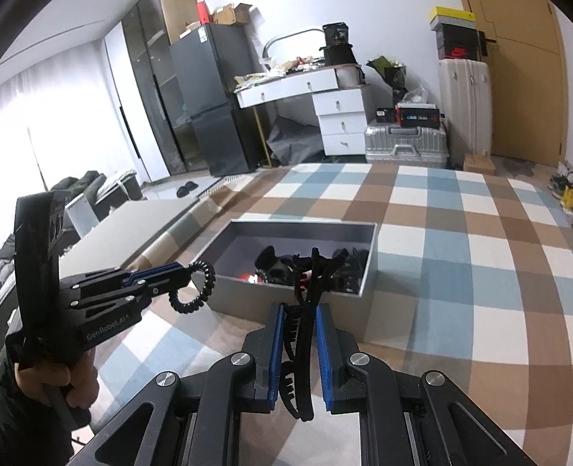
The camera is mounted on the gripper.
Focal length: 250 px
### What's the depth of point 304,74 in this frame (mm)? Number only.
1385

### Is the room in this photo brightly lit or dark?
The room is brightly lit, with strong light coming from the left.

### How far is the box at 253,296 away from point 125,160 (mm)? Number only.
3410

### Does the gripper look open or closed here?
It's hard to say for certain, because the dark parts at the bottom edge don't clearly show whether the gripper is open or closed.

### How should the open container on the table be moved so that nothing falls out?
Keep it level and lift with care.

### how far apart point 313,204 and point 298,458
Measure in mm. Number only.
378

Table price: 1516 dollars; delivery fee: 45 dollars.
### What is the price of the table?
The table is priced at 1516 dollars.

